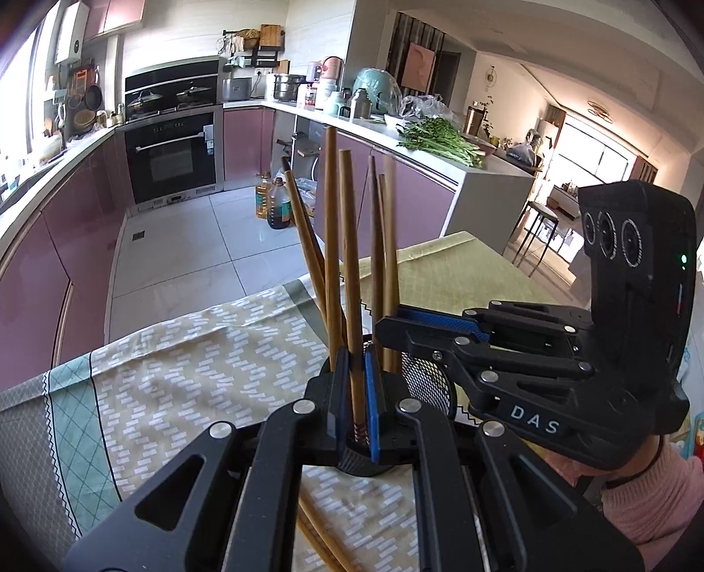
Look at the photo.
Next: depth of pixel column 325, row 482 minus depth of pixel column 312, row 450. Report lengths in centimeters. 11.4cm
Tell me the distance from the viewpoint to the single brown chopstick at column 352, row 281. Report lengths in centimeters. 12.4cm
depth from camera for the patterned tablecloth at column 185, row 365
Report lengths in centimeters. 22.9cm
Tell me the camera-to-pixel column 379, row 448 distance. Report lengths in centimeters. 6.6cm
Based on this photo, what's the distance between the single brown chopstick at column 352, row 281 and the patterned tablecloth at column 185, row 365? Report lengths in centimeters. 21.8cm
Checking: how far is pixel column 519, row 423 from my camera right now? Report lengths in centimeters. 8.3cm
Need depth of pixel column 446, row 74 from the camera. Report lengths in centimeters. 327.3cm
